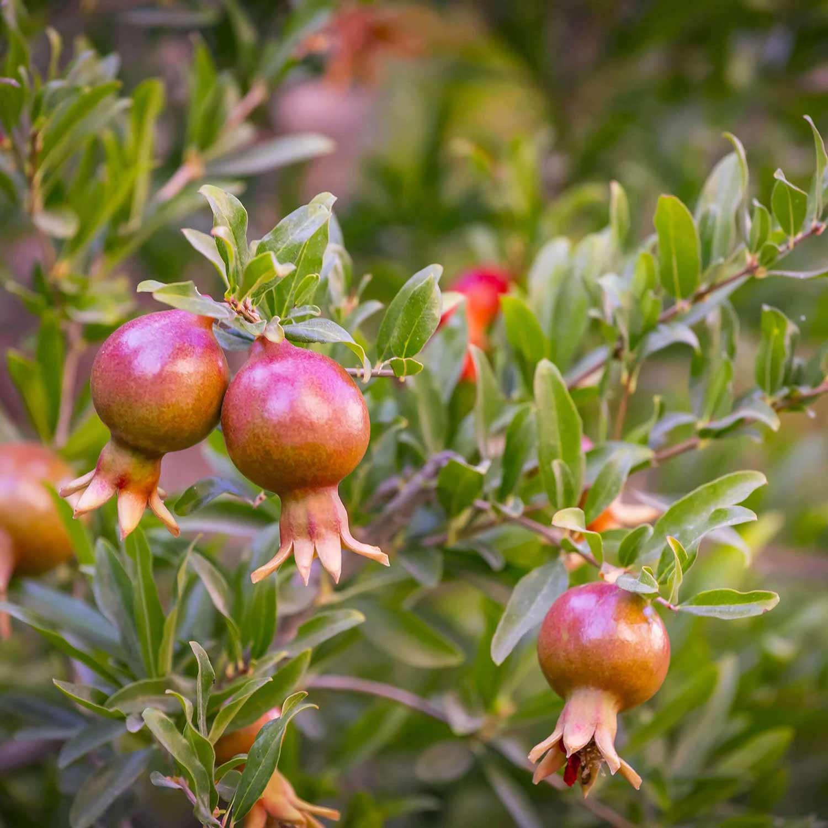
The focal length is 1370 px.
[request] Longest visible extent of the red pomegranate near (x=299, y=448) in m? No need to be exact. Number only.
[reply] 0.06
[request] gripper aperture needed for the red pomegranate near (x=299, y=448) in m? No need to be exact. Number only.
[reply] 0.03
[request] Measured side to side, is the green leaf near (x=557, y=435) larger than 0.03 metres?
[reply] No.
[request] Which is farther out, the pair of pomegranates near (x=256, y=417) or the green leaf near (x=557, y=435)?
[reply] green leaf
[request] Can you tell me which is farther away, the thin twig near (x=377, y=691) or the red pomegranate near (x=299, y=448)?
[reply] thin twig
[request] Which of the green leaf near (x=557, y=435) and the pair of pomegranates near (x=256, y=417) is the physically bigger object?
[reply] pair of pomegranates
